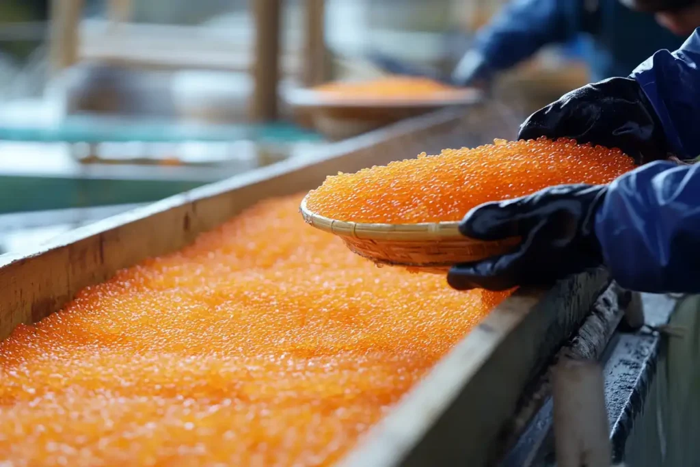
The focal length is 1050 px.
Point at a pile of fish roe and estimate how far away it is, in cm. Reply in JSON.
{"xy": [463, 180], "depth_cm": 109.8}
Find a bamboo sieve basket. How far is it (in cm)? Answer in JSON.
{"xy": [409, 241], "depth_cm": 103.9}
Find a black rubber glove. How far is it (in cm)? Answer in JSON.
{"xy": [541, 238], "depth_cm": 98.1}
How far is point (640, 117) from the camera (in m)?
1.24
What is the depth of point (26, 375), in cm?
102.2
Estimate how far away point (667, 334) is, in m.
1.34
